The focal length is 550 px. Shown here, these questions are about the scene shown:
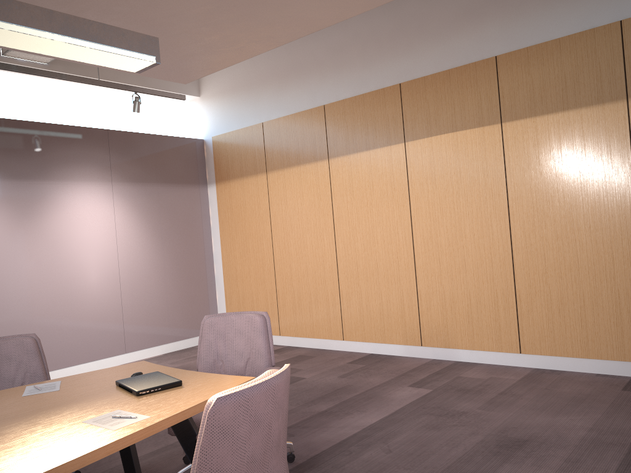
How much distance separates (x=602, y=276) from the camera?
189 inches

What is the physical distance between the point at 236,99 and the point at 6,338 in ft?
16.6

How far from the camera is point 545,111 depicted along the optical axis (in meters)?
5.05

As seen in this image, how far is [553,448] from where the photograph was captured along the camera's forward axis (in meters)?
3.37

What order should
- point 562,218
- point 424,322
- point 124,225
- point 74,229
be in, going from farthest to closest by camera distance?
point 124,225 > point 74,229 > point 424,322 > point 562,218

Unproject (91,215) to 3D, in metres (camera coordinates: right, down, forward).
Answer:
(-2.80, -0.26, 6.83)

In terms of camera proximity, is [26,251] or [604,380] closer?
[604,380]

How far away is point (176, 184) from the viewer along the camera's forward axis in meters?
7.83

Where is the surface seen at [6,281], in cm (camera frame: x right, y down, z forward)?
(-341, 50, 603)

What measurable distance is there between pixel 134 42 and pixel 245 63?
5.04 metres

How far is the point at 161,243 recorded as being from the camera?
7.58 m

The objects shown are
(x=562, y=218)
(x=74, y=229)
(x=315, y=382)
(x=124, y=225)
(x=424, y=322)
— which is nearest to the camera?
(x=562, y=218)

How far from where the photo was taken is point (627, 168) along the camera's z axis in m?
4.64

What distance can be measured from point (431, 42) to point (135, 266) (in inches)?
181

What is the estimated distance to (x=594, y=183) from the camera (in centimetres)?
482

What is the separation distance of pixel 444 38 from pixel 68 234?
4.86 metres

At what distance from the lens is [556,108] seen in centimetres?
499

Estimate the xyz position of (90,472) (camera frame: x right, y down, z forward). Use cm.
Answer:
(-148, 155, 359)

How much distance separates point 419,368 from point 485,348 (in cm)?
70

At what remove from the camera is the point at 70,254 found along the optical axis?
6.59 m

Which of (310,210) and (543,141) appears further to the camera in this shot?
(310,210)

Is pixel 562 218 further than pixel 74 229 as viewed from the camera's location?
No

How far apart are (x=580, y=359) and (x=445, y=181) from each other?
2138 millimetres
